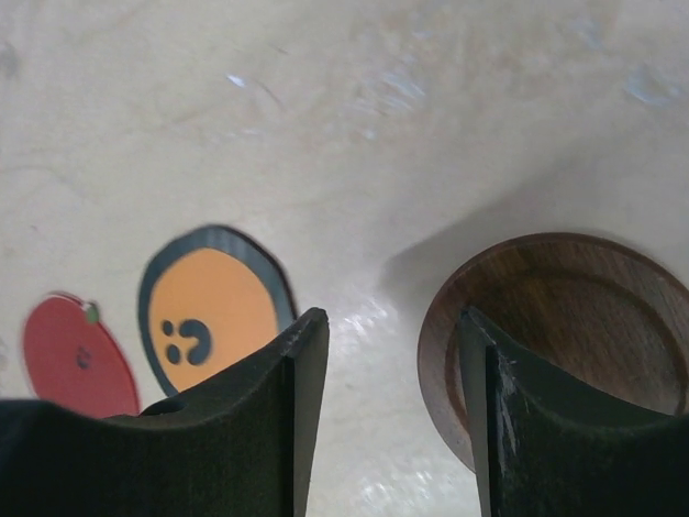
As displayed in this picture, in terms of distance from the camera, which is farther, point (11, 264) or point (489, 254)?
point (11, 264)

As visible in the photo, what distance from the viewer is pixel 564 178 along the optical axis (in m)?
0.134

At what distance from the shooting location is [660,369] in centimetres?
12.1

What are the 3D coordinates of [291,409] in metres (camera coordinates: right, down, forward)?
(-0.010, 0.031, 0.097)

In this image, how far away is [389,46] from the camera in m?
0.153

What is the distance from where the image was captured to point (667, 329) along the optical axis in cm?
11.9

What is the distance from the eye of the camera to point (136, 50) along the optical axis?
20.4 centimetres

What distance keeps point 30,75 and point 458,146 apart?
20.7cm

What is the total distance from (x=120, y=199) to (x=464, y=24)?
164 mm

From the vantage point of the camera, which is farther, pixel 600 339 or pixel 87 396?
pixel 87 396

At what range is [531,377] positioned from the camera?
0.085m

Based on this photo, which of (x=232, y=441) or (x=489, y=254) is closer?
(x=232, y=441)

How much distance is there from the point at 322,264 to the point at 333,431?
6.8cm

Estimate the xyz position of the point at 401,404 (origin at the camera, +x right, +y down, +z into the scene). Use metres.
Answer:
(0.021, 0.054, 0.173)

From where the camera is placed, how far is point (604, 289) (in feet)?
0.412

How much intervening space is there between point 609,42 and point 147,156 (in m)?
0.178

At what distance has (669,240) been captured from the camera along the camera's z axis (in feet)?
0.405

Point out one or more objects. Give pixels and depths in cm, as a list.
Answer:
- dark brown coaster [582, 315]: 12.9 cm
